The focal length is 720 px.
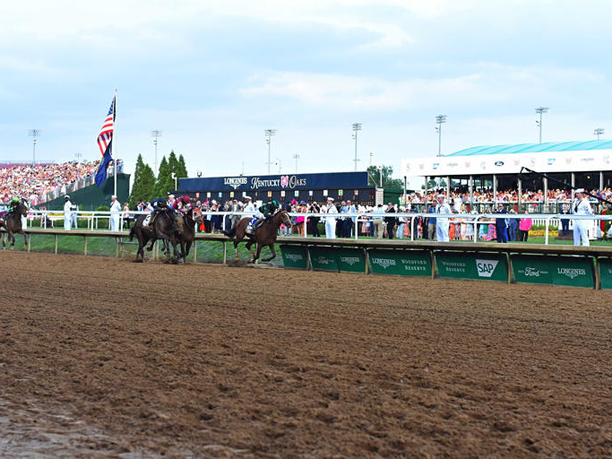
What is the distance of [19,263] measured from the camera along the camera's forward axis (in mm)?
19495

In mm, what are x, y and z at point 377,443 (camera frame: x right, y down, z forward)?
(447, 1334, 4484)

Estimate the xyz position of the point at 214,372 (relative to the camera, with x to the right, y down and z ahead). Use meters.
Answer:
(-0.80, 1.25, 6.30)

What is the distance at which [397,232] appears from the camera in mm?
27125

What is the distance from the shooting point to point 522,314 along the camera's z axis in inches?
399

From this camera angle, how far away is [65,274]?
1580 cm

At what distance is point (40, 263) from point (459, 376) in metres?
15.8

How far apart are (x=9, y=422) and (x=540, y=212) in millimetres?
29738

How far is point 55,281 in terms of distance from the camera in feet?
46.9

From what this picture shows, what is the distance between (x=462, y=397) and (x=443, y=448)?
120 centimetres

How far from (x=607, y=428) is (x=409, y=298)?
23.2 ft

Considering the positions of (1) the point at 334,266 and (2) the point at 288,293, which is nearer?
(2) the point at 288,293

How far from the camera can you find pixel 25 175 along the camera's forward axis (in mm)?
73772

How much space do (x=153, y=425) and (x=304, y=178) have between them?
1288 inches

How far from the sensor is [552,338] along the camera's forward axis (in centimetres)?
819

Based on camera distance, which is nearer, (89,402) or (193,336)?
(89,402)

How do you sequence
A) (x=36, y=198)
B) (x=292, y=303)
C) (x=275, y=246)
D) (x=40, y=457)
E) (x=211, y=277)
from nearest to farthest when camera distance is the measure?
(x=40, y=457) < (x=292, y=303) < (x=211, y=277) < (x=275, y=246) < (x=36, y=198)

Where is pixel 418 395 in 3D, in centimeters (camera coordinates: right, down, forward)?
(88, 129, 557)

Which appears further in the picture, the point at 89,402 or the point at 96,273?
the point at 96,273

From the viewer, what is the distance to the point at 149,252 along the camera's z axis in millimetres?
22422

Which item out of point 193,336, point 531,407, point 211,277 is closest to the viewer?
point 531,407

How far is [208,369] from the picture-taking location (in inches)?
252

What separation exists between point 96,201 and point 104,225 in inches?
966
